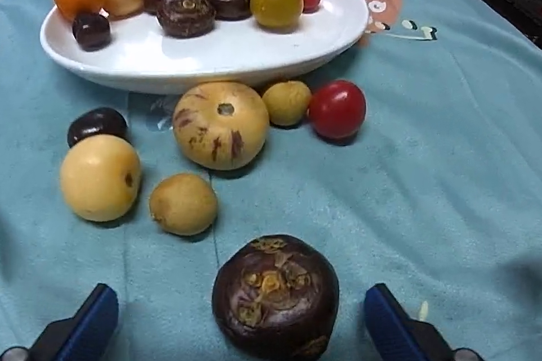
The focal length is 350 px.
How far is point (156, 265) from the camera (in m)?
0.14
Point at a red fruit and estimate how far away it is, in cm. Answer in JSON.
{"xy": [337, 109], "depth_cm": 16.4}
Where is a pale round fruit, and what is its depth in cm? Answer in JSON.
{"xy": [101, 177], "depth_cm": 13.4}
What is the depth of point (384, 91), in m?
0.20
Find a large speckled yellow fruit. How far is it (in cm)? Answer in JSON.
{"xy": [220, 125], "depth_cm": 15.0}
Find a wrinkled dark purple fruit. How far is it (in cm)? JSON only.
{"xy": [275, 299], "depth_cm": 10.7}
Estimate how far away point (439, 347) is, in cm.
7.4
